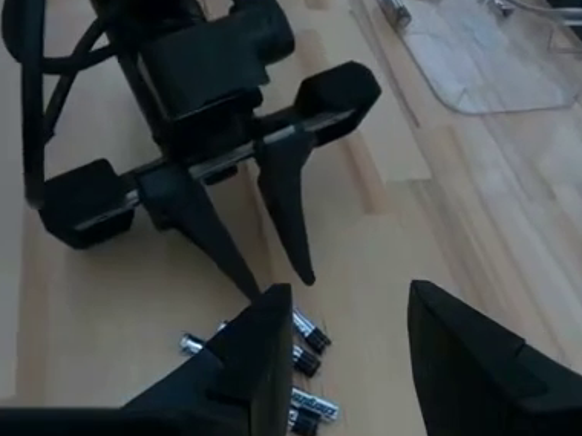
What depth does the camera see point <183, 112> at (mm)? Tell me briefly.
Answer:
Looking through the camera, point <183, 112> is about 216mm away.
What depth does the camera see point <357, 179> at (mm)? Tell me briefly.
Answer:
Looking through the camera, point <357, 179> is about 351mm away.
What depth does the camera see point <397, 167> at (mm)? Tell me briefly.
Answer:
Looking through the camera, point <397, 167> is about 364mm away.
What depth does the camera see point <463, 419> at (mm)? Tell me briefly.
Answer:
Looking through the camera, point <463, 419> is about 75mm away.
